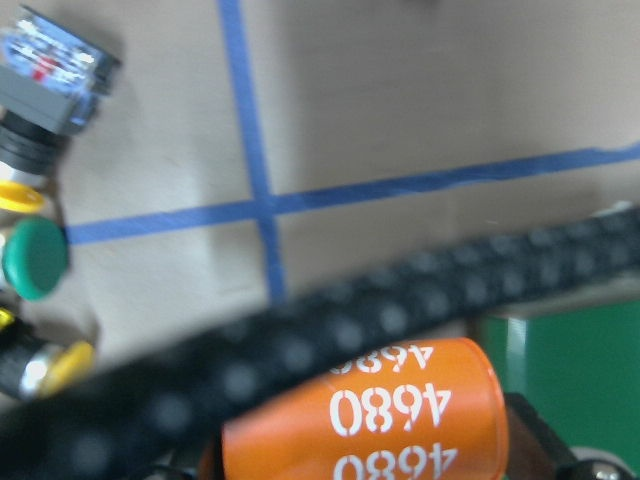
The breadth of the green button is about 2.9 centimeters.
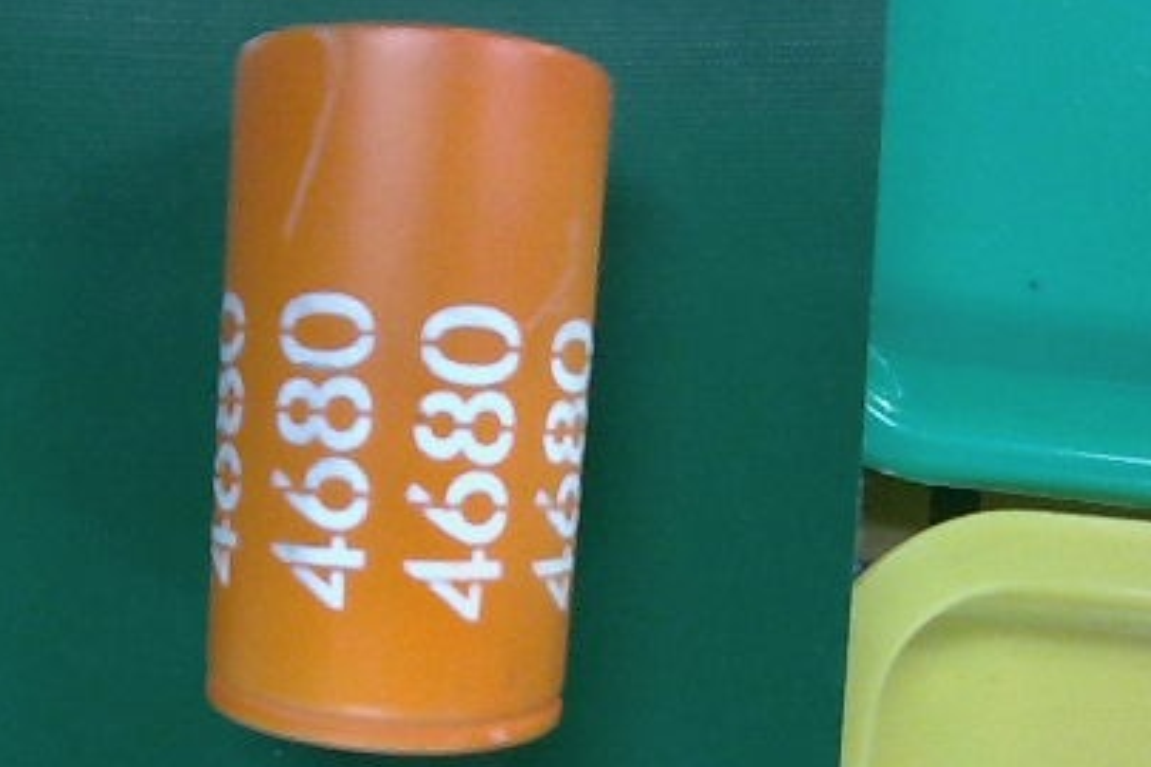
The breadth of the orange cylinder is about 4.3 centimeters.
